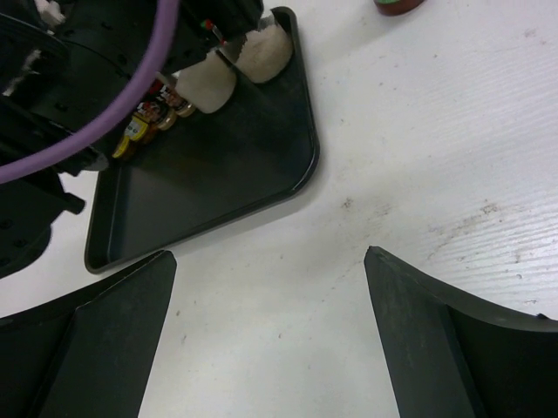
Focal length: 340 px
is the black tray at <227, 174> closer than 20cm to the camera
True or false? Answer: false
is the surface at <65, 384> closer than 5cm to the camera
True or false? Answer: false
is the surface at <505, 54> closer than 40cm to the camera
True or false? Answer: true
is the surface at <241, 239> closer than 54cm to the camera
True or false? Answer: true
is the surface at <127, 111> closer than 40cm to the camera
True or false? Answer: true
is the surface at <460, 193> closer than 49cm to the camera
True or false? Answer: true
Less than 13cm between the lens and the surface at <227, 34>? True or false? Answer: false
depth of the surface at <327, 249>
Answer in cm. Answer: 27.0
